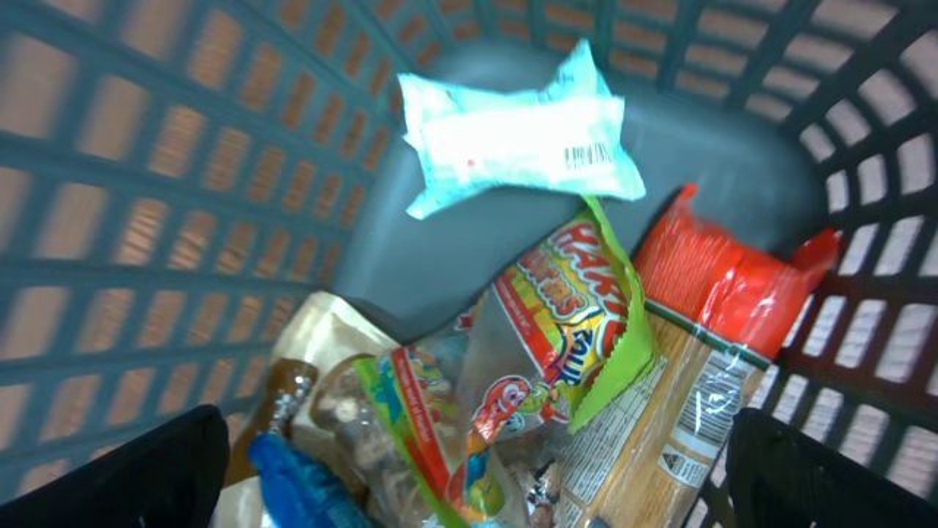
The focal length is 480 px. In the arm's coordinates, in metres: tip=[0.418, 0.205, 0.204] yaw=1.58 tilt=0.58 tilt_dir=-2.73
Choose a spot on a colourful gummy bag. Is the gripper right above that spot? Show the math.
Colourful gummy bag: at (564, 323)
Spot straight below the gripper: (530, 366)
Offset right in the picture: about 0.014 m
Offset up in the picture: about 0.018 m
Picture right, in the arm's axes = (cos(yaw), sin(yaw)) = (cos(1.58), sin(1.58)) = (-0.009, 1.000)
Picture up, in the arm's axes = (-sin(yaw), cos(yaw)) = (-1.000, -0.009)
Move = offset right * picture right + offset up * picture up = 0.014 * (-0.009, 1.000) + 0.018 * (-1.000, -0.009) = (-0.018, 0.014) m
Goal = tip + move = (0.418, 0.205) + (-0.018, 0.014) = (0.400, 0.219) m
Distance to move = sqrt((-0.018)^2 + 0.014^2) = 0.023 m
Lined up (within 0.02 m)? 0.023 >= 0.02, so no
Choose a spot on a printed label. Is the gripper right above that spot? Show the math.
Printed label: at (689, 426)
Spot straight below the gripper: (530, 366)
Offset right in the picture: about 0.066 m
Offset up in the picture: about -0.027 m
Picture right, in the arm's axes = (cos(yaw), sin(yaw)) = (cos(1.58), sin(1.58)) = (-0.009, 1.000)
Picture up, in the arm's axes = (-sin(yaw), cos(yaw)) = (-1.000, -0.009)
Move = offset right * picture right + offset up * picture up = 0.066 * (-0.009, 1.000) + (-0.027) * (-1.000, -0.009) = (0.026, 0.066) m
Goal = tip + move = (0.418, 0.205) + (0.026, 0.066) = (0.444, 0.271) m
Distance to move = sqrt(0.026^2 + 0.066^2) = 0.071 m
Lined up (within 0.02 m)? 0.071 >= 0.02, so no
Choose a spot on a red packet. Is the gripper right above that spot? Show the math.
Red packet: at (733, 279)
Spot straight below the gripper: (530, 366)
Offset right in the picture: about 0.084 m
Offset up in the picture: about 0.037 m
Picture right, in the arm's axes = (cos(yaw), sin(yaw)) = (cos(1.58), sin(1.58)) = (-0.009, 1.000)
Picture up, in the arm's axes = (-sin(yaw), cos(yaw)) = (-1.000, -0.009)
Move = offset right * picture right + offset up * picture up = 0.084 * (-0.009, 1.000) + 0.037 * (-1.000, -0.009) = (-0.038, 0.084) m
Goal = tip + move = (0.418, 0.205) + (-0.038, 0.084) = (0.380, 0.289) m
Distance to move = sqrt((-0.038)^2 + 0.084^2) = 0.092 m
Lined up (within 0.02 m)? 0.092 >= 0.02, so no
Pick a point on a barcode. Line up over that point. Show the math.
Barcode: at (589, 154)
Spot straight below the gripper: (530, 366)
Offset right in the picture: about 0.025 m
Offset up in the picture: about 0.097 m
Picture right, in the arm's axes = (cos(yaw), sin(yaw)) = (cos(1.58), sin(1.58)) = (-0.009, 1.000)
Picture up, in the arm's axes = (-sin(yaw), cos(yaw)) = (-1.000, -0.009)
Move = offset right * picture right + offset up * picture up = 0.025 * (-0.009, 1.000) + 0.097 * (-1.000, -0.009) = (-0.097, 0.024) m
Goal = tip + move = (0.418, 0.205) + (-0.097, 0.024) = (0.321, 0.229) m
Distance to move = sqrt((-0.097)^2 + 0.024^2) = 0.100 m
Lined up before moving (within 0.02 m)? 0.100 >= 0.02, so no
